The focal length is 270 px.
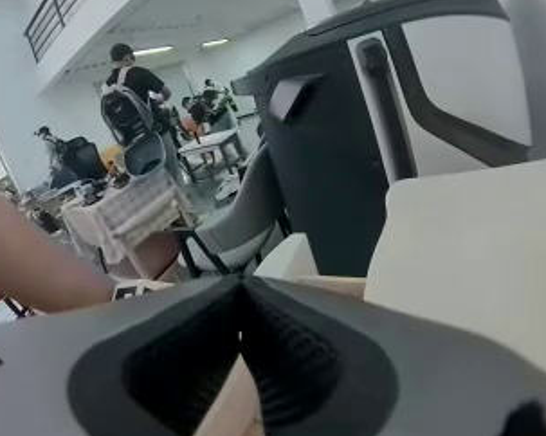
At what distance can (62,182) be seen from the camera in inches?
105.90

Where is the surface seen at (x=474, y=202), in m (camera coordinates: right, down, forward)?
(0.278, -0.008, 0.343)

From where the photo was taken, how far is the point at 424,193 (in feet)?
1.303

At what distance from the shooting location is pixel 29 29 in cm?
303.8

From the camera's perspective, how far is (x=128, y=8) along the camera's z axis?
95.39 inches

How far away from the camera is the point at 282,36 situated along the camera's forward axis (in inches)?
174.66

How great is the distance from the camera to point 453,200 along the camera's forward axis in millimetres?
364

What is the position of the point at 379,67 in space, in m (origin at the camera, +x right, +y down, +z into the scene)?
(0.215, -0.280, 0.463)

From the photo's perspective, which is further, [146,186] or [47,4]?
[47,4]

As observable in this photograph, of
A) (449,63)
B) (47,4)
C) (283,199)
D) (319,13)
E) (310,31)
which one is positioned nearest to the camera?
(449,63)

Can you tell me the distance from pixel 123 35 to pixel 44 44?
1.666 metres

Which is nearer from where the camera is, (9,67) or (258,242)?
(258,242)

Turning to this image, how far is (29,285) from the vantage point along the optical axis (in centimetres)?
28.4

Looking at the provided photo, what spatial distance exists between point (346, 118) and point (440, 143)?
0.202 m

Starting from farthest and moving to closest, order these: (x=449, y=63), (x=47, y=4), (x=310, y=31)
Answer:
(x=47, y=4), (x=310, y=31), (x=449, y=63)

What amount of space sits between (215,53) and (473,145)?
17.096ft

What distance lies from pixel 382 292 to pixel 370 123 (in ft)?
1.209

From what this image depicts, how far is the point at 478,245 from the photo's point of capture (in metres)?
0.295

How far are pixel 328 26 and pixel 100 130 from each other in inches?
221.78

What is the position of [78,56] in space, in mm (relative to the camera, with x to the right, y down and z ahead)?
(-3113, -2410, 3180)

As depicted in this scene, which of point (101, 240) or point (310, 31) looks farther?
point (101, 240)

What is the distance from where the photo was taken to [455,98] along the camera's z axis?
456 mm

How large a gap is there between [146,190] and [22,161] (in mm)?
4174
